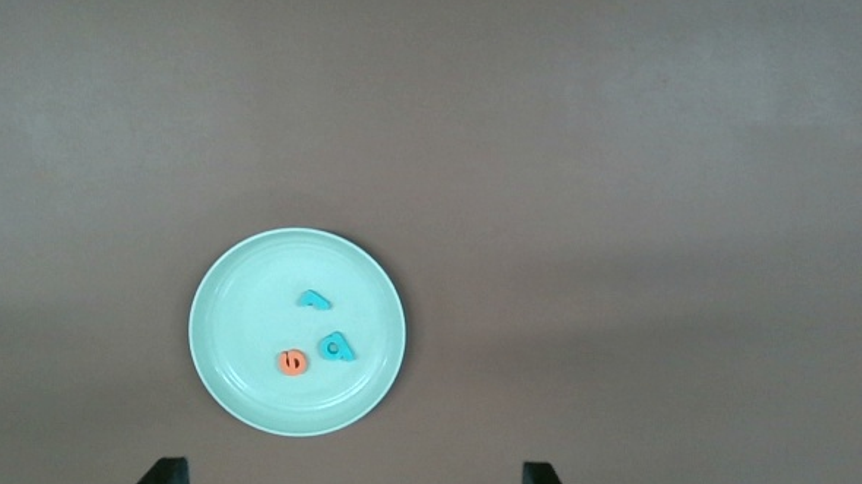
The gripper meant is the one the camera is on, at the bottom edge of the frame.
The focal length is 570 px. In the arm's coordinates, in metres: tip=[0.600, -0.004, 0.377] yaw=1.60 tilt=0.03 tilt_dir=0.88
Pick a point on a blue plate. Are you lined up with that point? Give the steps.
Blue plate: pixel (259, 309)
Going straight down, the gripper lands at: (372, 278)
Error right in the picture: about -0.109 m
Error up in the picture: about -0.030 m
Picture right, in the arm's axes = (cos(yaw), sin(yaw)) = (cos(1.60), sin(1.60)) = (-0.029, 1.000)
Picture up, in the arm's axes = (-sin(yaw), cos(yaw)) = (-1.000, -0.029)
Move = error right * picture right + error up * picture up = -0.109 * (-0.029, 1.000) + (-0.030) * (-1.000, -0.029) = (0.033, -0.108) m
Goal = tip + move = (0.600, -0.004) + (0.033, -0.108) = (0.633, -0.112) m
Distance to move = sqrt(0.033^2 + (-0.108)^2) = 0.113 m
Lined up (within 0.02 m)? 0.113 >= 0.02, so no
